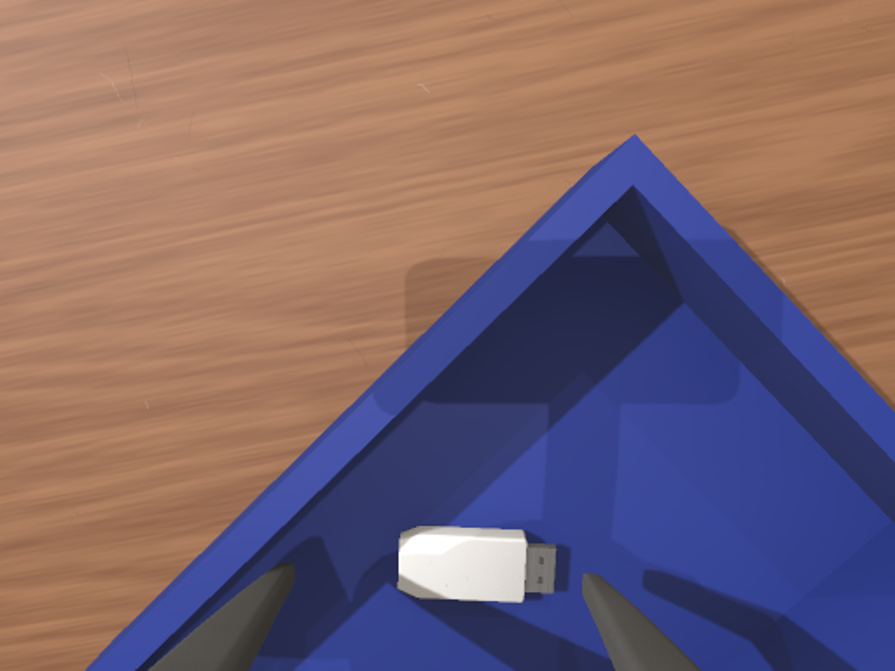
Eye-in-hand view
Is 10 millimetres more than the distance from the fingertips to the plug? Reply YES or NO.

NO

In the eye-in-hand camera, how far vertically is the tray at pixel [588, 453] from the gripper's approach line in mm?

up: 27 millimetres

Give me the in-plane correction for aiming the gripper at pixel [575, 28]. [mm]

right: 39 millimetres; up: 149 millimetres

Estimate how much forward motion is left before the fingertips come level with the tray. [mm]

approximately 24 millimetres

